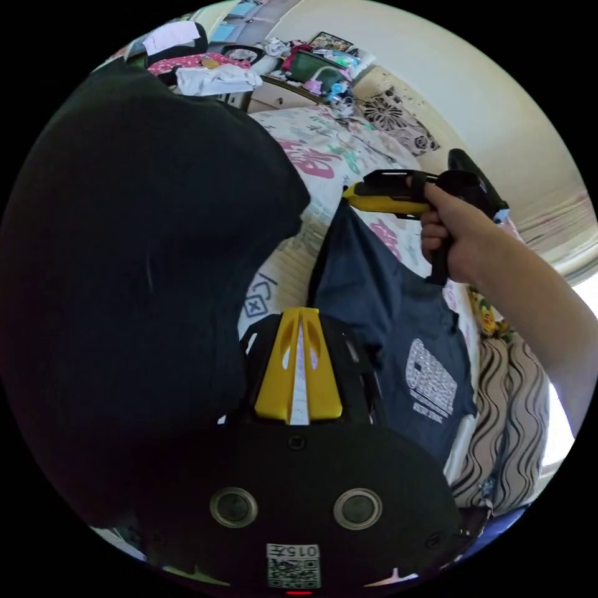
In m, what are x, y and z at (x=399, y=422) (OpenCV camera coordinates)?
(0.200, 0.237, 0.273)

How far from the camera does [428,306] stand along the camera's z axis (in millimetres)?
405

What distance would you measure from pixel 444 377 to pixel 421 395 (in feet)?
0.540

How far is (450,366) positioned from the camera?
1.410 feet

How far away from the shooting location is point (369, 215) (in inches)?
15.70

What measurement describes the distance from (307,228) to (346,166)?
36.8 cm

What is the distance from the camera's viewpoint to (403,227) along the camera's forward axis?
1.622 ft

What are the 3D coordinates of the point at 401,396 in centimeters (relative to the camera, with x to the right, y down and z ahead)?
(20.5, 18.5, 29.3)

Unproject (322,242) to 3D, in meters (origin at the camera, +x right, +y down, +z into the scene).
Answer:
(0.039, -0.113, 0.304)

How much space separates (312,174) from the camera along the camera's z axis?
1.115ft

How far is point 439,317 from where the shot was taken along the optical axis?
0.432 metres

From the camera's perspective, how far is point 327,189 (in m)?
0.355

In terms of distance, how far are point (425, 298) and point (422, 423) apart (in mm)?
325

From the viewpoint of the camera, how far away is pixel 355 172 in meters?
0.474

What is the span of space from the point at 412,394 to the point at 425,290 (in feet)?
0.909

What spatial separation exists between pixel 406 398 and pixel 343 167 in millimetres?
636

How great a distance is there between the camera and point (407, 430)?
0.278m

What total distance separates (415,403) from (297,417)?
0.945ft

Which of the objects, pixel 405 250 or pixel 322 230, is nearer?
pixel 322 230

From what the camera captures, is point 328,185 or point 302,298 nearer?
point 302,298
